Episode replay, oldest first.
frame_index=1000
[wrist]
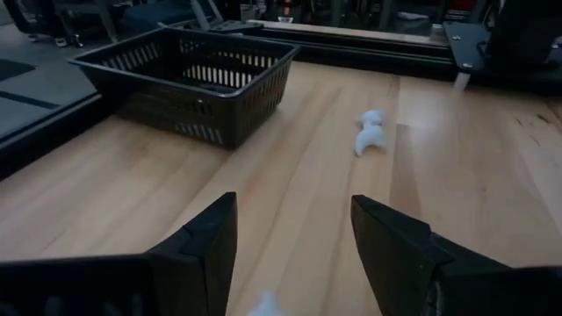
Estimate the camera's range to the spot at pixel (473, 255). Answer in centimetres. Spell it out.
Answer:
six centimetres
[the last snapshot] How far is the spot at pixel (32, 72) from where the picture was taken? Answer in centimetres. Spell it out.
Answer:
two hundred forty-five centimetres
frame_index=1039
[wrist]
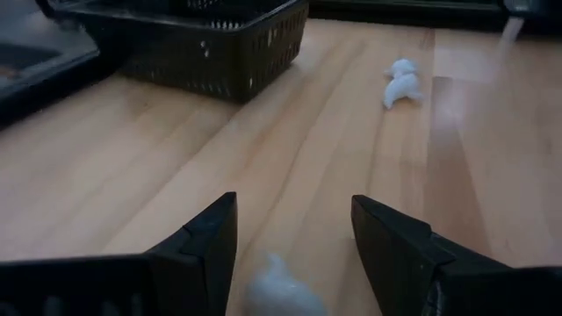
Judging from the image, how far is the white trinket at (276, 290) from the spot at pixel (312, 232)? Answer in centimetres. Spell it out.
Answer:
three centimetres
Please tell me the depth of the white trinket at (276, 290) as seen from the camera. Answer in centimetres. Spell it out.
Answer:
ten centimetres
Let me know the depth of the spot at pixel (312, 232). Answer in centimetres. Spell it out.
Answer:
twelve centimetres
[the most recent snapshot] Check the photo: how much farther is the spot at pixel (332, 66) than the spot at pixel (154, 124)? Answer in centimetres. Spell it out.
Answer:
five centimetres
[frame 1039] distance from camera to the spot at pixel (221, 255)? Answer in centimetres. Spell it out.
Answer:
eight centimetres
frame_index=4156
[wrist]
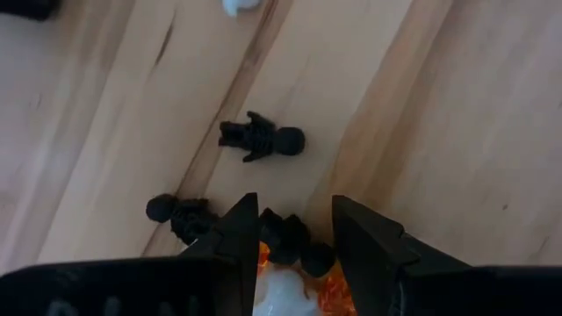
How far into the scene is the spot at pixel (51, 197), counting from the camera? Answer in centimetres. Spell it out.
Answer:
fourteen centimetres
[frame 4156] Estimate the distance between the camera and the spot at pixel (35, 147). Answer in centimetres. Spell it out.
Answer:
fourteen centimetres
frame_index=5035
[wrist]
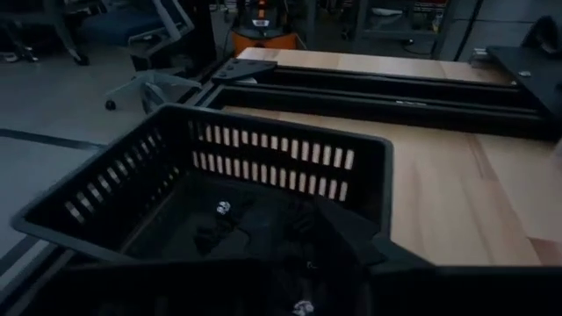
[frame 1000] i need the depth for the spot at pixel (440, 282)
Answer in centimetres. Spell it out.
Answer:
six centimetres
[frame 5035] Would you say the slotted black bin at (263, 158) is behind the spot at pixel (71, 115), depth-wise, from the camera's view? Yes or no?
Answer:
no
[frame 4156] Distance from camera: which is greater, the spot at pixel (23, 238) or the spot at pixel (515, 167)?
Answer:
the spot at pixel (23, 238)
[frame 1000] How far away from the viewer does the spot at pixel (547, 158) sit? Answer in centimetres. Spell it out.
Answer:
twenty-one centimetres
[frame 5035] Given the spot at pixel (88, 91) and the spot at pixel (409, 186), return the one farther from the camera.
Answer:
the spot at pixel (88, 91)
